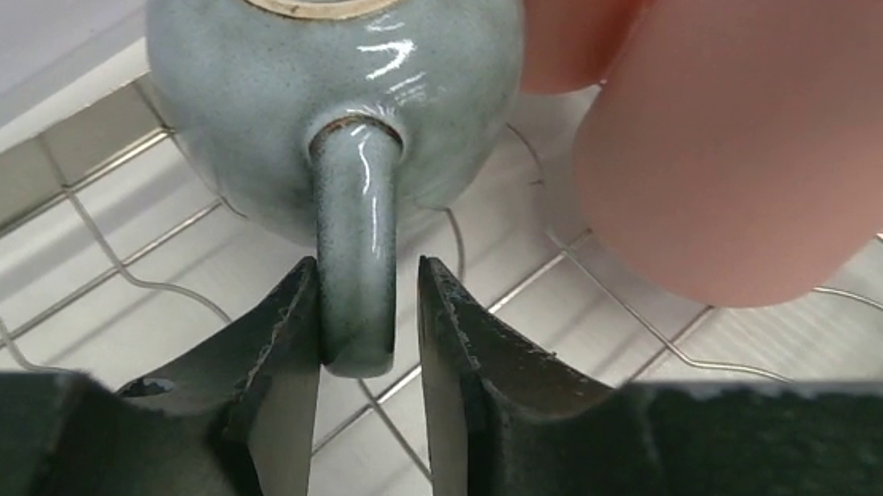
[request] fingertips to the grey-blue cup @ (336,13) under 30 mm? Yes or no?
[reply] No.
